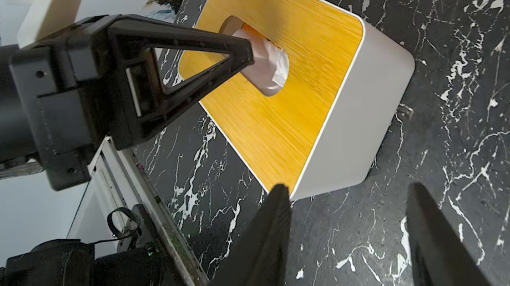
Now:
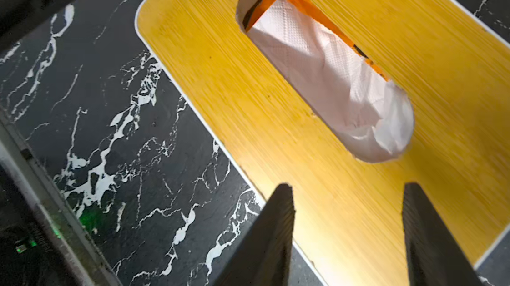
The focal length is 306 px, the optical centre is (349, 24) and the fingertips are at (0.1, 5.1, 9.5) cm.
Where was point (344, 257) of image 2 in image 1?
[265, 158]
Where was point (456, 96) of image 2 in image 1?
[306, 41]
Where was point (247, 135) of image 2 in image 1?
[232, 119]
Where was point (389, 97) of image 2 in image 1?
[279, 57]
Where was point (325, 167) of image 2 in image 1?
[255, 109]
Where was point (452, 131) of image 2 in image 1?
[305, 61]
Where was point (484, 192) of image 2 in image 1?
[320, 88]
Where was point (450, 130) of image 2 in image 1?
[304, 61]
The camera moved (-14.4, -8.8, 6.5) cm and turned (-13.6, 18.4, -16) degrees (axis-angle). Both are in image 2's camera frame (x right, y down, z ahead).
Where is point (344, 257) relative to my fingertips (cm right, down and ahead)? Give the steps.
In image 1: (265, 158)
Lens distortion: small
With the camera's turn undone = (265, 158) rotated by (13.6, -18.4, 16) degrees = (127, 49)
Disparity in x = 127 - 344 = -217 px
Pixels from centre = 127 - 349 = -222 px
Depth = (focal length × move right - pixels from centre × move ahead) / disparity = (306 × (-14.4) - (-222) × 6.5) / (-217) = (-4406.4 - (-1443)) / (-217) = -2963.4 / (-217) = 13.7 cm
Right of the camera ≈ -0.2 cm
Down from the camera ≈ 9.8 cm
From the fingertips = (right, down, depth) - fingertips = (-0.2, 9.8, 13.7) - (0.1, 5.1, 9.5) = (-0.3, 4.7, 4.2) cm
Between the fingers? no
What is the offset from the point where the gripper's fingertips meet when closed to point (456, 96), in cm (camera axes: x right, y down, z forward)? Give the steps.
In image 1: (306, 41)
Lens distortion: small
With the camera's turn undone = (306, 41) rotated by (13.6, -18.4, 16) degrees = (203, -63)
Disparity in x = 203 - 456 = -253 px
Pixels from centre = 203 - 349 = -146 px
Depth = (focal length × move right - pixels from centre × move ahead) / disparity = (306 × (-14.4) - (-146) × 6.5) / (-253) = (-4406.4 - (-949)) / (-253) = -3457.4 / (-253) = 13.7 cm
Right of the camera ≈ 4.8 cm
Down from the camera ≈ 3.0 cm
From the fingertips = (right, down, depth) - fingertips = (4.8, 3.0, 13.7) - (0.1, 5.1, 9.5) = (4.7, -2.1, 4.2) cm
Between the fingers? no
